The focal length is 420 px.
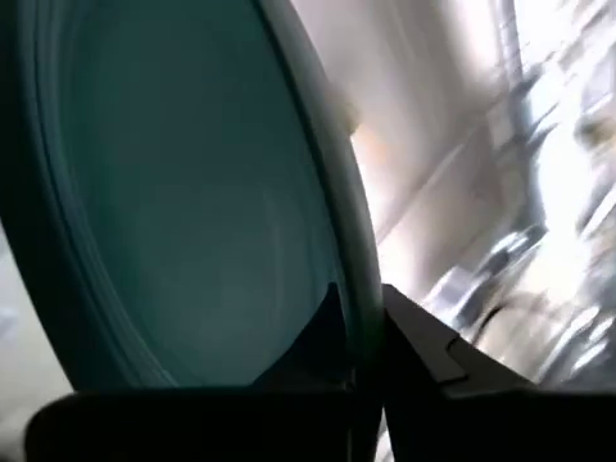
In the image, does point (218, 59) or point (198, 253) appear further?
point (198, 253)

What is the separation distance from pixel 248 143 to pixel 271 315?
59 millimetres

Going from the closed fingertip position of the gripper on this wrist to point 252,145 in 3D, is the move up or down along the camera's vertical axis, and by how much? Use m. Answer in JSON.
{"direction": "up", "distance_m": 0.046}

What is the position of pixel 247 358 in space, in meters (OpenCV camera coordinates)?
(-0.022, 0.047, 0.153)

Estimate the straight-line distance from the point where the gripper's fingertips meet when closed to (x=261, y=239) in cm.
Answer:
4.9

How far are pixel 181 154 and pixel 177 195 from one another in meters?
0.016

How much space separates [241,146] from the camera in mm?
134

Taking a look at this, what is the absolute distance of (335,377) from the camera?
61 millimetres

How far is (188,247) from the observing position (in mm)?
160

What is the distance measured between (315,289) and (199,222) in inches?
2.04

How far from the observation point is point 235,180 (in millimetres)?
140

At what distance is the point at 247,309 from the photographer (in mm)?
152

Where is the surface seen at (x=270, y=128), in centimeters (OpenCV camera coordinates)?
(-1.1, -3.1, 12.6)

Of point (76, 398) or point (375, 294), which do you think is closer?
point (76, 398)

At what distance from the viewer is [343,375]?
0.062 meters

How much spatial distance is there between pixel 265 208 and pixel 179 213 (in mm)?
40

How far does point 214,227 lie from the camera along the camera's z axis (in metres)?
0.151

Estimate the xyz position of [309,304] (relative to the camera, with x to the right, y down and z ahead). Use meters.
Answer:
(0.001, 0.024, 0.135)

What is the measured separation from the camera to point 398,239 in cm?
343.5

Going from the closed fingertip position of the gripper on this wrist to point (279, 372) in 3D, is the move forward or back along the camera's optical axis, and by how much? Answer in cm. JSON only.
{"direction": "back", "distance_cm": 4.6}

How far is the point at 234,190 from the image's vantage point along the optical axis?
14.2cm

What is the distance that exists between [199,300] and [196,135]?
0.063 metres

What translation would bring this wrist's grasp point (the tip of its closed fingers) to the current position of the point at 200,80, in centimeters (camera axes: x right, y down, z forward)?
(-5.1, -6.7, 2.6)

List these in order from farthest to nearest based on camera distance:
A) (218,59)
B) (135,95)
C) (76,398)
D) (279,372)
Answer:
(135,95) > (218,59) > (279,372) > (76,398)

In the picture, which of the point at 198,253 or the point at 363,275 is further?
the point at 198,253

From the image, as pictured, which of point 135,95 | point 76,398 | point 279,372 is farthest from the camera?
point 135,95
